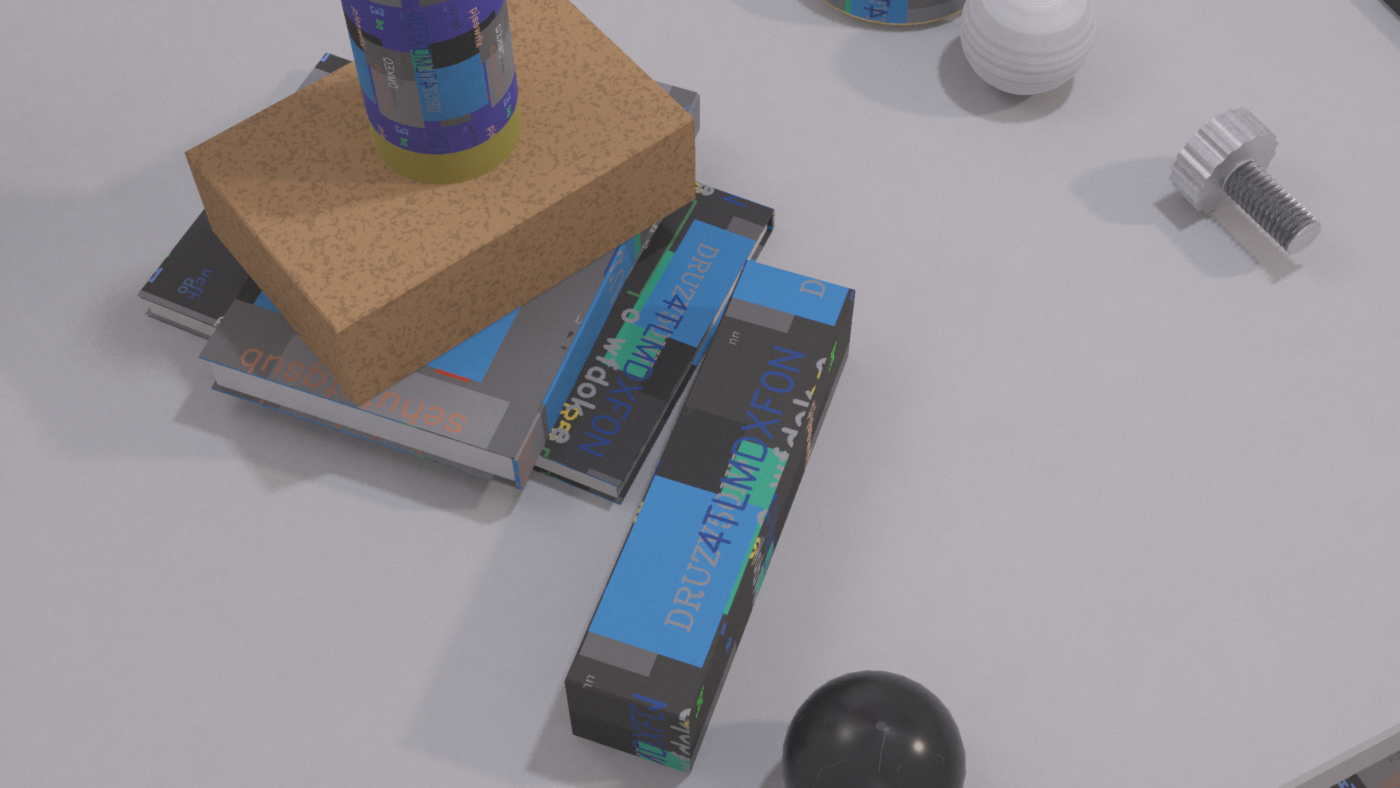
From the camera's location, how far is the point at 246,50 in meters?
0.739

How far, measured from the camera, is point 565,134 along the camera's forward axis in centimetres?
61.3

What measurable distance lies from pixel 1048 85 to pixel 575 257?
0.204 m

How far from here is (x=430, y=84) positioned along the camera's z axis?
0.562 m

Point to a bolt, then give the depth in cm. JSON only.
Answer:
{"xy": [1241, 177], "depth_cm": 66.7}

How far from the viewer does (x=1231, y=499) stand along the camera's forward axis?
62.2cm

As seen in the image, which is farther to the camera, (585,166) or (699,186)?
(699,186)

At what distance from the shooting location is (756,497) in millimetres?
575

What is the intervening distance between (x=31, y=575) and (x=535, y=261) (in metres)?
0.197

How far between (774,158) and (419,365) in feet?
0.576

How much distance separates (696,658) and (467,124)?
0.602ft

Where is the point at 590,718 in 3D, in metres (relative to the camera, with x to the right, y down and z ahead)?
(-0.033, 0.099, 0.558)

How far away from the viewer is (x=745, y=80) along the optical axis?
729 millimetres

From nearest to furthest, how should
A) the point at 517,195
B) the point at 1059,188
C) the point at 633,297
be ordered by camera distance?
the point at 517,195, the point at 633,297, the point at 1059,188

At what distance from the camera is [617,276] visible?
2.120ft

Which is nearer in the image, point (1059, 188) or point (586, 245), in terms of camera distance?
point (586, 245)

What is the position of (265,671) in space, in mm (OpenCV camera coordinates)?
(-140, 89, 587)

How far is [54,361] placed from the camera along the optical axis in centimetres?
65.5
